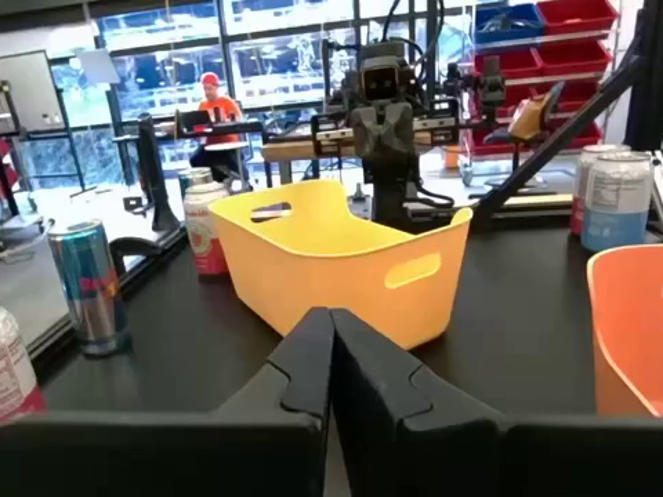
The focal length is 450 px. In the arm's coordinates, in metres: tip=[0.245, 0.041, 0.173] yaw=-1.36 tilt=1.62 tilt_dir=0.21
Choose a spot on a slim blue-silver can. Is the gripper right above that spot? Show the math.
Slim blue-silver can: at (90, 282)
Going straight down, the gripper lands: below the image
Error right in the image: about -0.221 m
Error up in the image: about 0.317 m
Image right, in the arm's axes = (cos(yaw), sin(yaw)) = (cos(-1.36), sin(-1.36)) = (0.209, -0.978)
Image up, in the arm's axes = (-sin(yaw), cos(yaw)) = (0.978, 0.209)
Move = error right * image right + error up * image up = -0.221 * (0.209, -0.978) + 0.317 * (0.978, 0.209) = (0.264, 0.282) m
New position = tip + move = (0.245, 0.041) + (0.264, 0.282) = (0.509, 0.323) m
Length of the move = sqrt(0.264^2 + 0.282^2) = 0.386 m
Lined up (within 0.02 m)? 0.386 >= 0.02, so no
